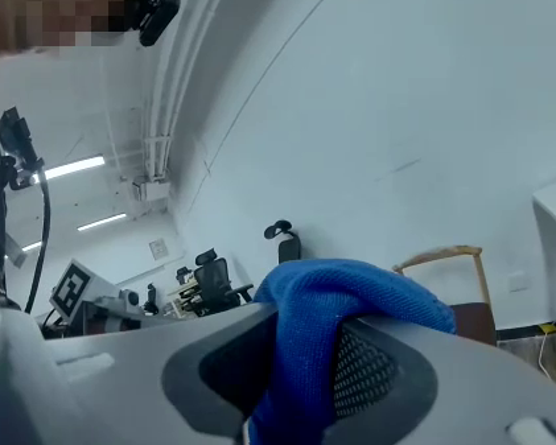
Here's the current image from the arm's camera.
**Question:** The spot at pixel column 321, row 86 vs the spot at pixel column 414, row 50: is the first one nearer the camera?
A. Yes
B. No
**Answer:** B

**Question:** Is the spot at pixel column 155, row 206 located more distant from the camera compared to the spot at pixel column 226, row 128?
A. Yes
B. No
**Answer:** A

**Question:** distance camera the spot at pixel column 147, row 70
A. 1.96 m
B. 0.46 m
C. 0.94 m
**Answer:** A

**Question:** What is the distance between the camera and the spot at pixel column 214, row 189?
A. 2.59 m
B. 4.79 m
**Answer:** A

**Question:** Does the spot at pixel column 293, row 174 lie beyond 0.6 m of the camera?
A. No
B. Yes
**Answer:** B

